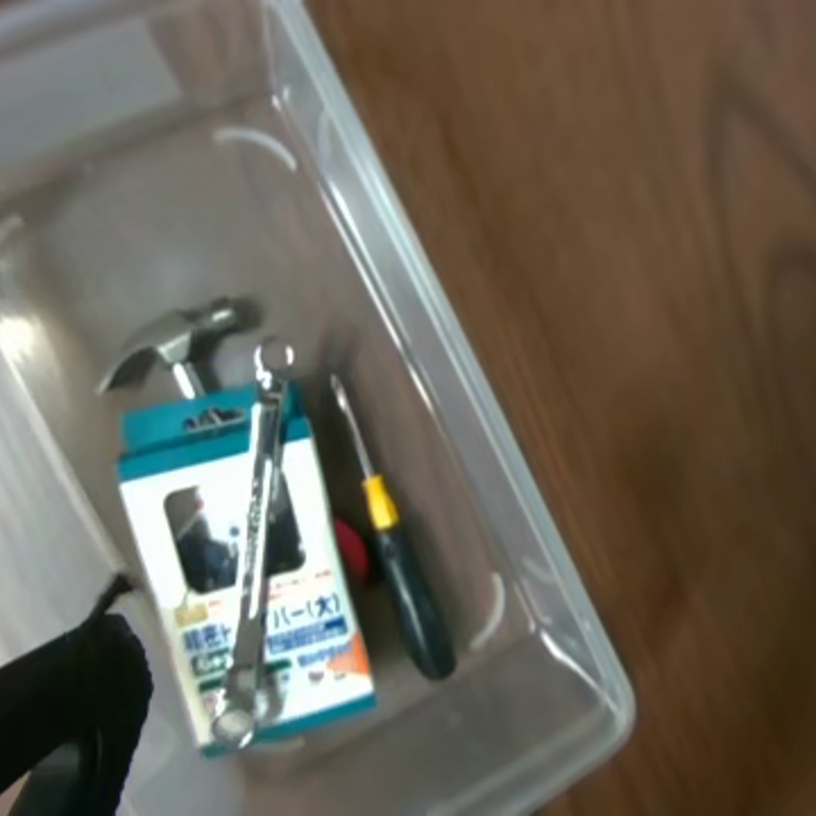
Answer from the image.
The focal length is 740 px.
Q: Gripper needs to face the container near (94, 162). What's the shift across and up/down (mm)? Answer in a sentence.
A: In its own frame, the gripper should go toward the container by 180 millimetres left and 34 millimetres up.
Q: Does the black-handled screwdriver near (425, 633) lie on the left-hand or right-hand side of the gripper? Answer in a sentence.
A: To center on the black-handled screwdriver, the arm must translate left.
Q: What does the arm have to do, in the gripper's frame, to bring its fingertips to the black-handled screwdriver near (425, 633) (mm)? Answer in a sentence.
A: The fingertips will meet the black-handled screwdriver near (425, 633) after a gripper-frame move of 33 millimetres left, 168 millimetres down and 196 millimetres forward.
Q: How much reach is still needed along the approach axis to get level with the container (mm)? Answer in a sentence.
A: Depth-wise, along the approach, the container lies in front of the fingers by 270 millimetres.
